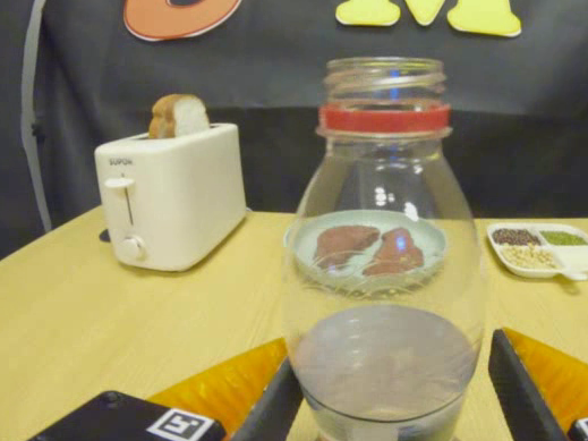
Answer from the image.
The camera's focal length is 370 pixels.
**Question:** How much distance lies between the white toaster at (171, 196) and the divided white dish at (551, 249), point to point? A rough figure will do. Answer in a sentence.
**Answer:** The straight-line distance between the white toaster at (171, 196) and the divided white dish at (551, 249) is 46 centimetres.

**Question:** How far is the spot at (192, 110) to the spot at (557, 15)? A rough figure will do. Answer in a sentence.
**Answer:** From the spot at (192, 110) to the spot at (557, 15) it is 67 centimetres.

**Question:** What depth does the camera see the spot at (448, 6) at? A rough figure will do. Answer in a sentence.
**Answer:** The spot at (448, 6) sits 50 centimetres from the camera.

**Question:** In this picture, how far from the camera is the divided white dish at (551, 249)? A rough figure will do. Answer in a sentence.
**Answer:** From where the picture was taken, the divided white dish at (551, 249) is about 39 centimetres away.

